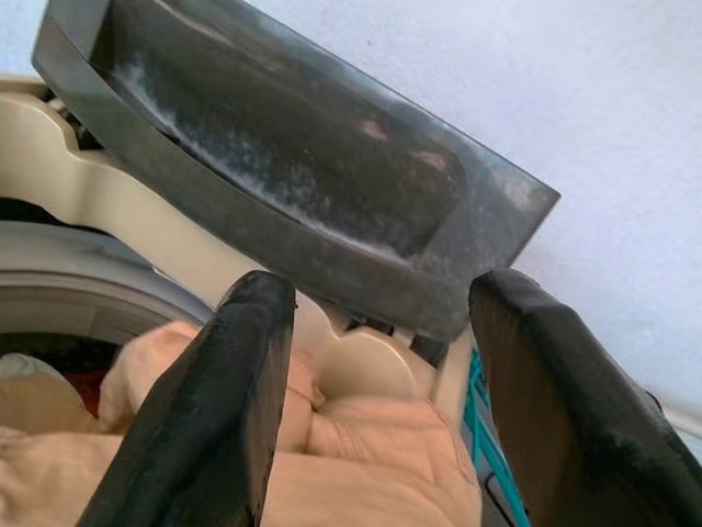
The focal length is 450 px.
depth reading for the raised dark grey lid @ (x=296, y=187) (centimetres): 37
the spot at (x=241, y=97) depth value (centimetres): 36
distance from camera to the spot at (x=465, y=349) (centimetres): 39
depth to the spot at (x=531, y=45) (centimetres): 43
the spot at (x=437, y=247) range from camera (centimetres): 33
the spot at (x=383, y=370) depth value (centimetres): 34
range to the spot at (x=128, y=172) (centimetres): 40
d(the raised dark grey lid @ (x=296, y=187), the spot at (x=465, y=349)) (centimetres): 20
